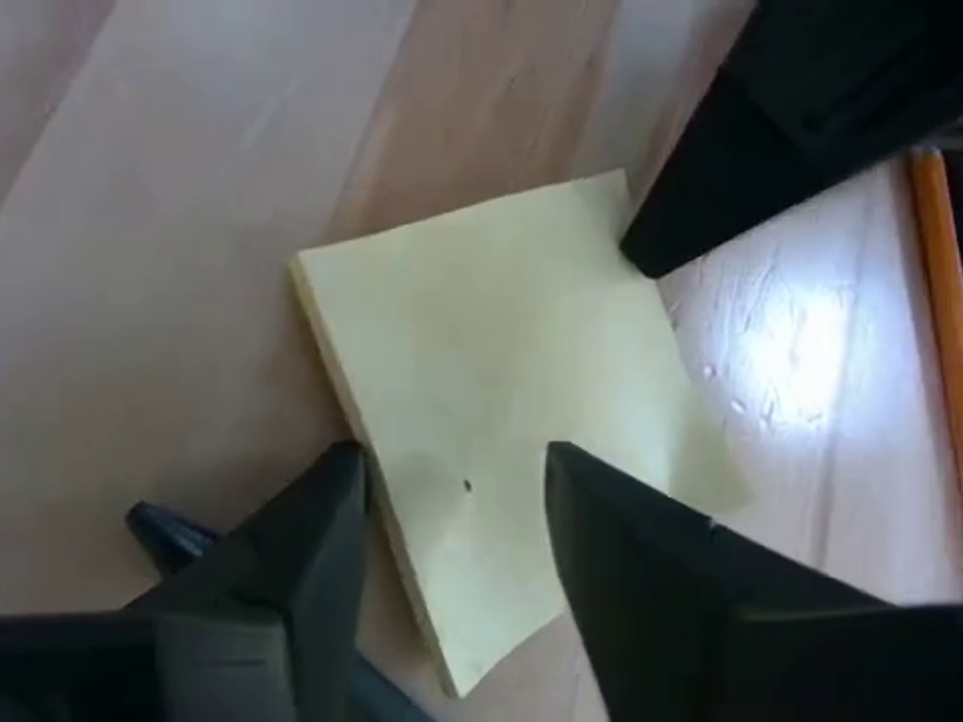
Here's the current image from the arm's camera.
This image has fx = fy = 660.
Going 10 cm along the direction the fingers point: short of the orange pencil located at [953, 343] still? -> no
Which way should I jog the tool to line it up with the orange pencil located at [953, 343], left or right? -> right
